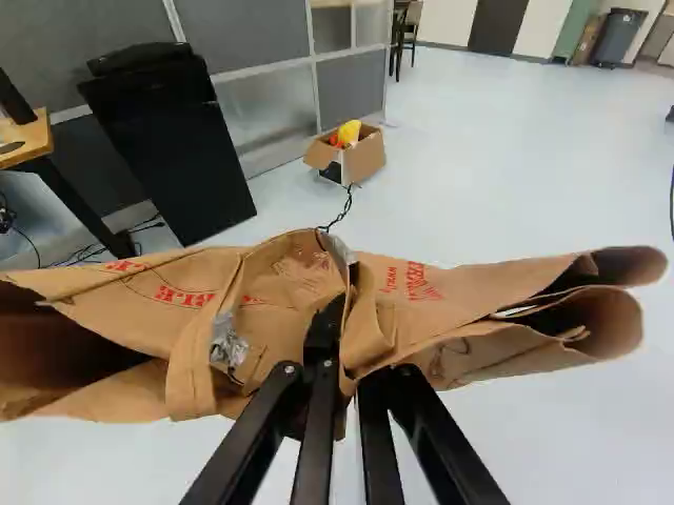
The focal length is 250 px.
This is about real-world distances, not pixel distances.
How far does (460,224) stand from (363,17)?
5.543 feet

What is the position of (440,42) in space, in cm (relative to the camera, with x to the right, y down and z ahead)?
(230.8, -534.2, 601.6)

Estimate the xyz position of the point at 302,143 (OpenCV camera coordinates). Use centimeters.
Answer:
(-35.0, -96.4, 204.3)

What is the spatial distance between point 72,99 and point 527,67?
6.25m

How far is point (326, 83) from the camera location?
6.238 ft

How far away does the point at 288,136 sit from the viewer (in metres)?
1.91

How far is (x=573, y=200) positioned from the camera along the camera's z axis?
1640 mm

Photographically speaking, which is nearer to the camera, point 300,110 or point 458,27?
point 300,110

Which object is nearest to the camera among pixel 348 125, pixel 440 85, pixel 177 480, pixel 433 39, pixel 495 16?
pixel 177 480

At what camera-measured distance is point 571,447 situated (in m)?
0.75

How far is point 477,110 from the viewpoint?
2847 mm

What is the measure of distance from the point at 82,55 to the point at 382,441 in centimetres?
172.5

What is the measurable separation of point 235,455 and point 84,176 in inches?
70.49

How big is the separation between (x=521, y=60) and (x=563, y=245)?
5.88m

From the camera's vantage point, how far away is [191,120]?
1.08 metres

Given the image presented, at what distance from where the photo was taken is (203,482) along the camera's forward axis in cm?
7.8

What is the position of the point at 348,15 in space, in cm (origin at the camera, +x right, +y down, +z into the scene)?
(1.6, -171.5, 171.5)

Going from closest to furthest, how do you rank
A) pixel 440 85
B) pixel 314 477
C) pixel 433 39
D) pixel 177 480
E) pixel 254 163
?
pixel 314 477, pixel 177 480, pixel 254 163, pixel 440 85, pixel 433 39

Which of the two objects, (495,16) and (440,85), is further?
(495,16)

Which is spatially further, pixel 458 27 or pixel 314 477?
pixel 458 27

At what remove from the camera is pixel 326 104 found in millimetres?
2005

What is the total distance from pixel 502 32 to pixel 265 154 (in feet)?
21.13

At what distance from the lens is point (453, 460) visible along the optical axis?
0.282 feet
